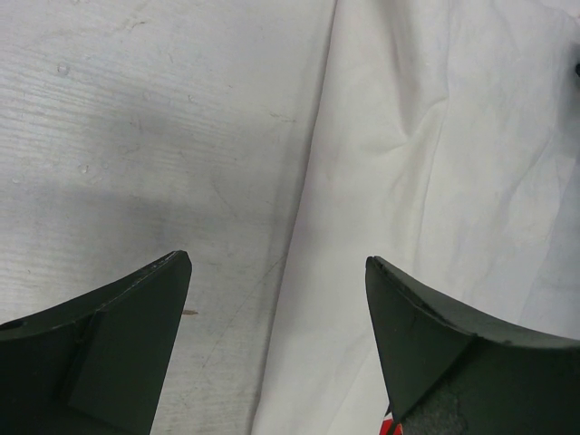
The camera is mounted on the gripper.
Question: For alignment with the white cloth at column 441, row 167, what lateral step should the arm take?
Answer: Right by 115 millimetres.

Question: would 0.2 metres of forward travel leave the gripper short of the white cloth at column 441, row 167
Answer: No.

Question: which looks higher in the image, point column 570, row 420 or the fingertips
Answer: The fingertips.

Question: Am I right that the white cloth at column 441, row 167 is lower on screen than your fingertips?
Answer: No.

